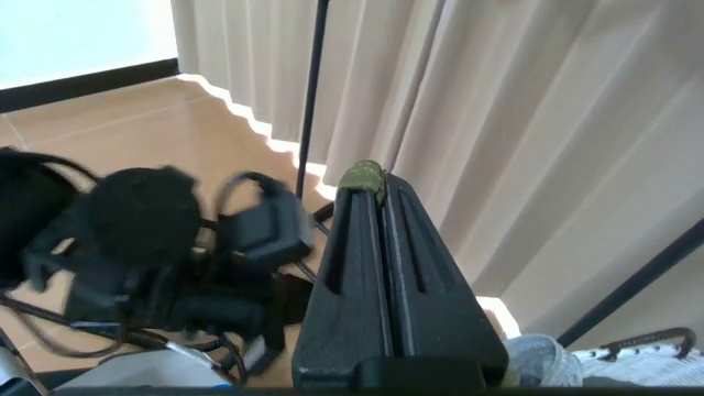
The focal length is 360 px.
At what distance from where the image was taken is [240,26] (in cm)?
121.0

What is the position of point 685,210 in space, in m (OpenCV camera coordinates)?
(0.621, 0.016, 0.663)

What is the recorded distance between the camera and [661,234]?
70.9 centimetres

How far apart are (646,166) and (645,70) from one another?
0.17 m

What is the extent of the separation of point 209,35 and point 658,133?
139.0 centimetres

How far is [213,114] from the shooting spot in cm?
155.8

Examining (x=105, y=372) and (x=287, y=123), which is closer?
(x=105, y=372)

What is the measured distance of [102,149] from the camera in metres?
1.34

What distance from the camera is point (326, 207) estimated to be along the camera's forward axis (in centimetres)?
126.6

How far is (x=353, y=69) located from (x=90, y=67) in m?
1.38

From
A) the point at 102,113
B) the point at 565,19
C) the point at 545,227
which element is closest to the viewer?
the point at 565,19

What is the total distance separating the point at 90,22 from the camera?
1524 mm

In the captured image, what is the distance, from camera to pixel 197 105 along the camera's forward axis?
62.88 inches

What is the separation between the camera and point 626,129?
0.66 meters

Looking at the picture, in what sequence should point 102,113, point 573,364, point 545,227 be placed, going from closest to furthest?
1. point 573,364
2. point 545,227
3. point 102,113

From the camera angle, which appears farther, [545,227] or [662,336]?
[545,227]

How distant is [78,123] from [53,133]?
0.09 meters

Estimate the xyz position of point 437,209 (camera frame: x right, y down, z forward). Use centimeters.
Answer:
(25.3, 2.4, 105.7)

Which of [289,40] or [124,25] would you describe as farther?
[124,25]

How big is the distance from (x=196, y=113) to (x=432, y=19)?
1.14 meters

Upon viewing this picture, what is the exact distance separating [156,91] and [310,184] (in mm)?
920

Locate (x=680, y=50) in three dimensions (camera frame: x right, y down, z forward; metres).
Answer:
(0.520, -0.240, 0.565)

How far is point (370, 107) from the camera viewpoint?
3.315 ft
